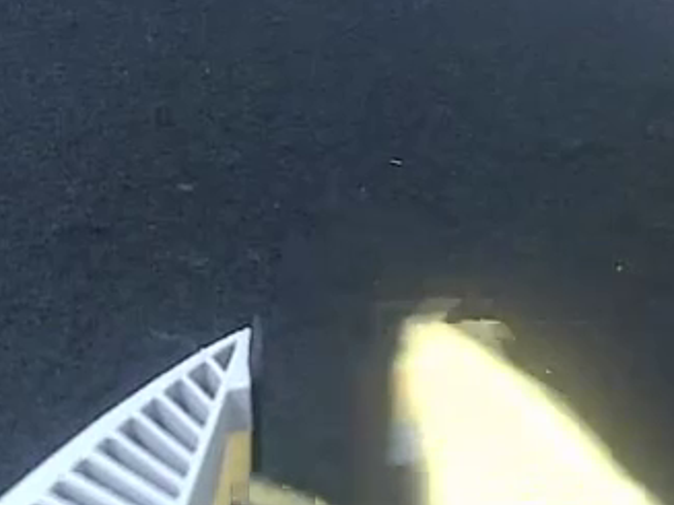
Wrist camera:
### So how far away from us is the surface at (607, 440) in this picture? Answer in centimeters. Leave out the unit.
23.9

### Estimate depth: the surface at (470, 56). Answer in centimeters. Leave out the unit.
33.9

### Which is the more distant of the surface at (34, 343) and the surface at (600, 211)?
surface at (600, 211)

### What is the distance between the surface at (600, 211) and the surface at (349, 295), measured point to point? Answer in centimeters. Leave out the unit.
8.9

### dist the surface at (536, 91) to the surface at (42, 155)? Answer in centimeters. Leave out the unit.
16.9

### In this picture, how far from the camera is the surface at (42, 155)? Answer in centimeters. Leave out the unit.
29.0

